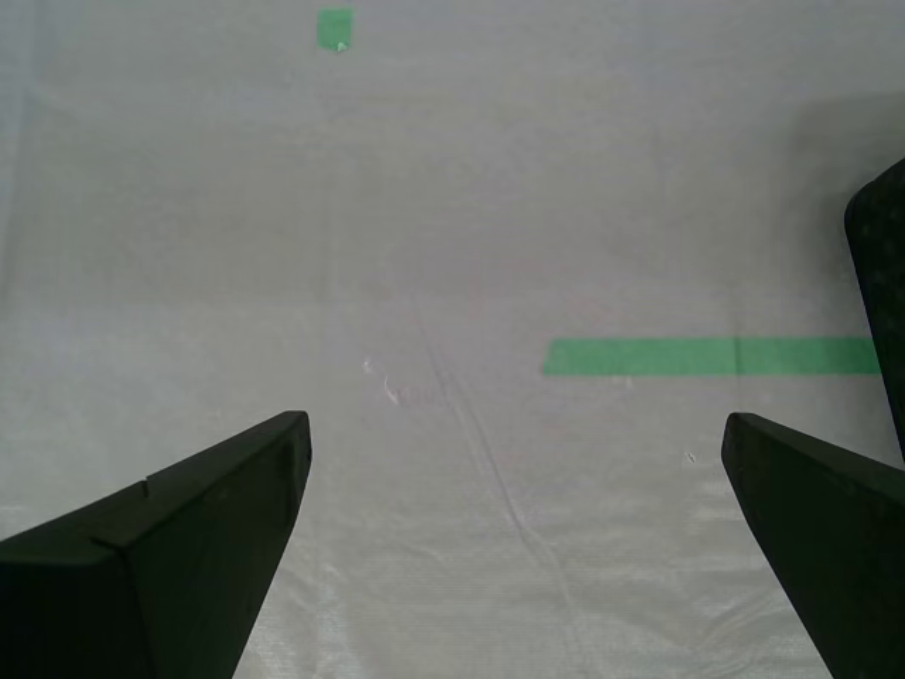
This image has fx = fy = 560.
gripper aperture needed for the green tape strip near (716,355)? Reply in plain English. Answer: My estimate is 0.018 metres.
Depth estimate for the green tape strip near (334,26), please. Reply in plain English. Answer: About 0.308 metres.
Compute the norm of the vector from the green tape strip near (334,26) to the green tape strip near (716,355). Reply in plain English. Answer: They're about 0.272 metres apart.
